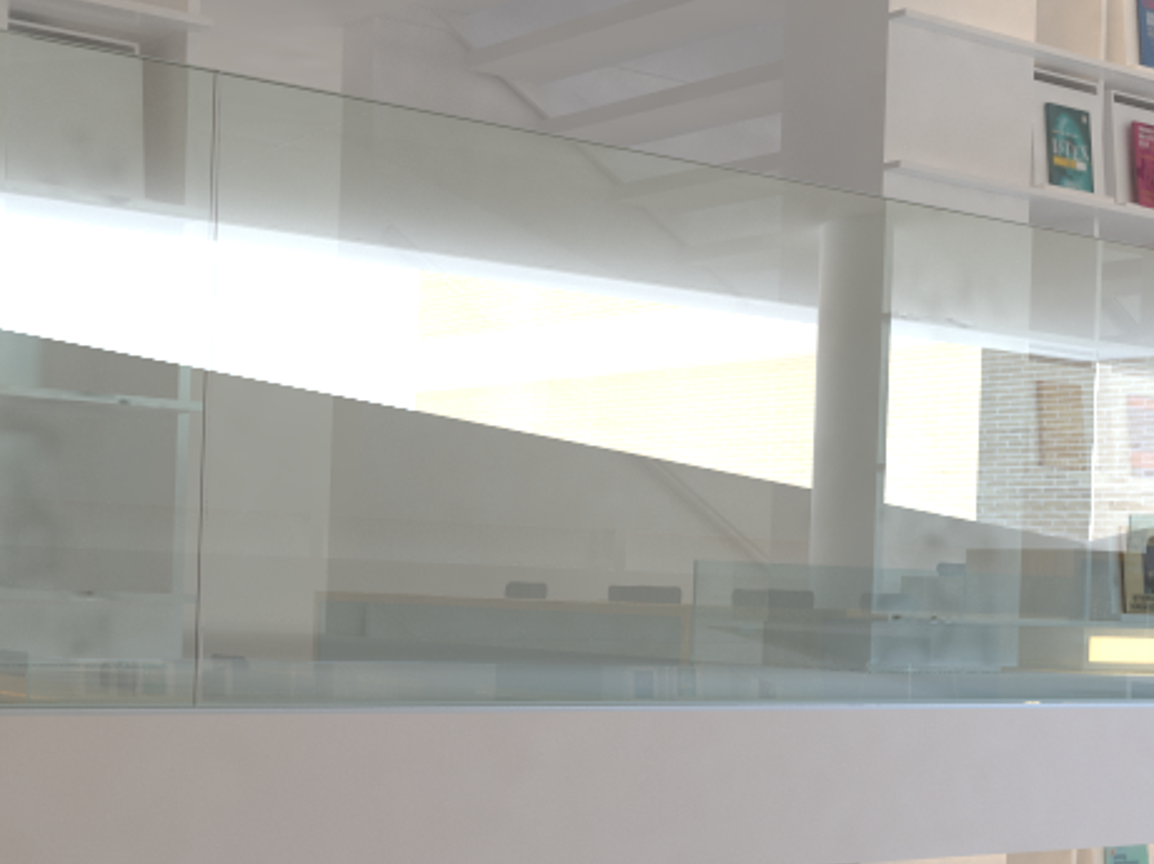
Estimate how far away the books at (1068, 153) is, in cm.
521.9
